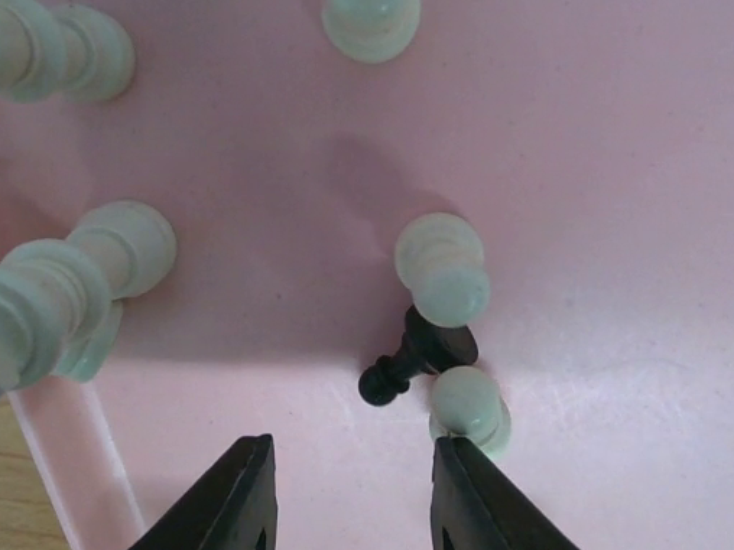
**The spot at x=182, y=513 — depth (millimetres)?**
66

**Range to the spot at x=678, y=361 (millimetres)?**
116

**The spot at x=182, y=513 is how far from the spot at x=637, y=133 (millimetres)?**
96

**What's the depth of the spot at x=637, y=133 in this frame (millimetres)?**
102

